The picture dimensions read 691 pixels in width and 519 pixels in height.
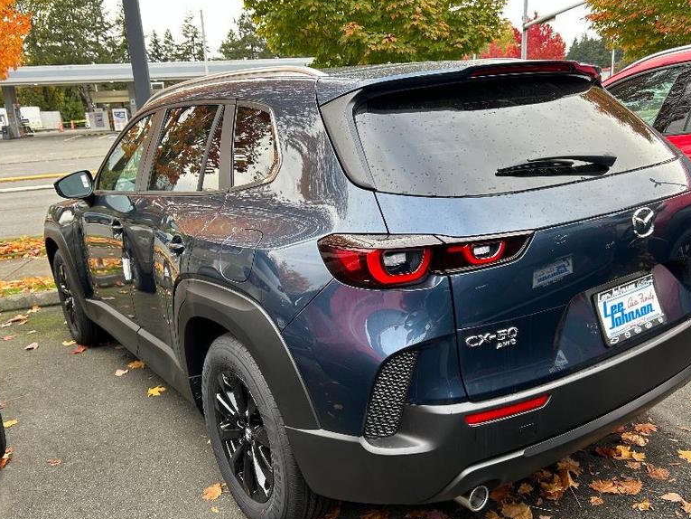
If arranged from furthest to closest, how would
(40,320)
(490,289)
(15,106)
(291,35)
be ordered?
1. (15,106)
2. (291,35)
3. (40,320)
4. (490,289)

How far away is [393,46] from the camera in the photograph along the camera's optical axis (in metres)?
12.6

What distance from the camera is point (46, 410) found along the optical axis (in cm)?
405

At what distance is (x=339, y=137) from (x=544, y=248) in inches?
30.3

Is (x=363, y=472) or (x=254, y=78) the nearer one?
(x=363, y=472)

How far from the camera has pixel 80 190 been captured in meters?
4.09

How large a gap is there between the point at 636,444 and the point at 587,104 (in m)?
1.64

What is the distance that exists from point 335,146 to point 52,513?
2.12m

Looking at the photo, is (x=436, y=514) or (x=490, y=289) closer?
(x=490, y=289)

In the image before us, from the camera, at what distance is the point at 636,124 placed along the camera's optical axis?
2.71 metres

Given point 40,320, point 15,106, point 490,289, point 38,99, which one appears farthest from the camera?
point 38,99

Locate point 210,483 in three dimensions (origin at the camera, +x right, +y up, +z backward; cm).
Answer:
(-65, -107, -312)

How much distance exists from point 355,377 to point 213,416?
1.12 metres

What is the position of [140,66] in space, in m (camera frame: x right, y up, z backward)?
(-2.04, 1.92, -6.68)

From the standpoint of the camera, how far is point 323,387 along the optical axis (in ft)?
6.93

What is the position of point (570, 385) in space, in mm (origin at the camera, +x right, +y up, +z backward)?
(730, -409, -2098)

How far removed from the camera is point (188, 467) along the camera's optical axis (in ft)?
10.7

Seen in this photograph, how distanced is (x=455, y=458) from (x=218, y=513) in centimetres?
135

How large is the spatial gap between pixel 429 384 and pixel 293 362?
0.49 m

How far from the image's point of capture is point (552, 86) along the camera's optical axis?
8.55ft

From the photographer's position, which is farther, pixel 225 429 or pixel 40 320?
pixel 40 320

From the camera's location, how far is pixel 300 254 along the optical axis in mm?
2177

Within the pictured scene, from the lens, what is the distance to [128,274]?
363 centimetres
